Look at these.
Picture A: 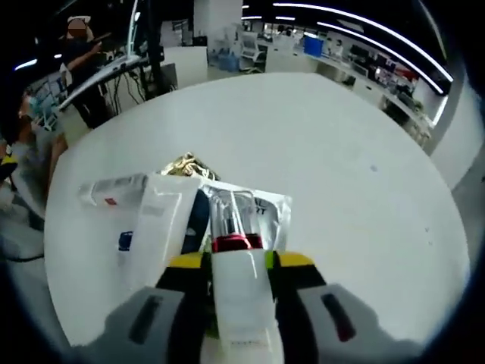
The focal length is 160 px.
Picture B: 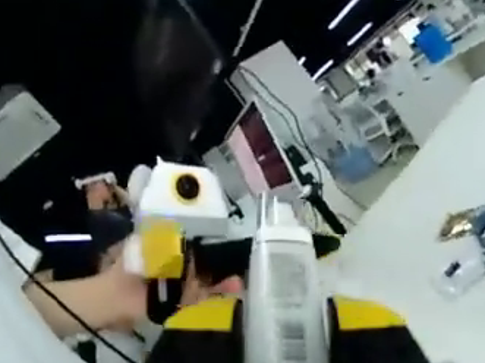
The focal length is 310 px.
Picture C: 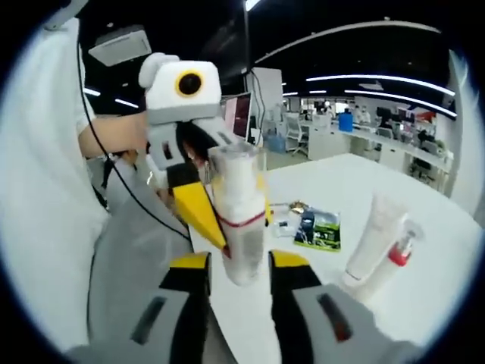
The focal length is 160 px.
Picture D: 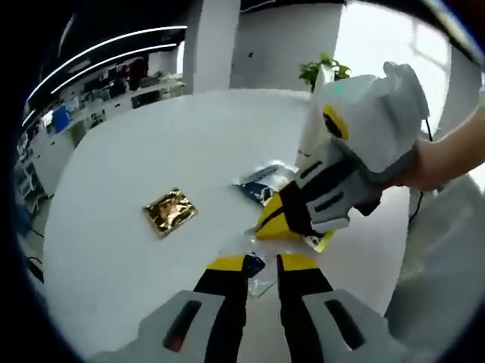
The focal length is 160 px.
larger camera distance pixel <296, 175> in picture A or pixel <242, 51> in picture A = Pixel <242, 51> in picture A.
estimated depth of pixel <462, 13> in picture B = 3.378 m.
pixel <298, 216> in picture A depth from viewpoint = 0.161 m.
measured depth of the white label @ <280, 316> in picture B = 0.095 m.
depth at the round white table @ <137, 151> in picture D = 0.290 m.
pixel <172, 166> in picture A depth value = 0.193 m.
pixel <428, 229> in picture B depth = 0.414 m.
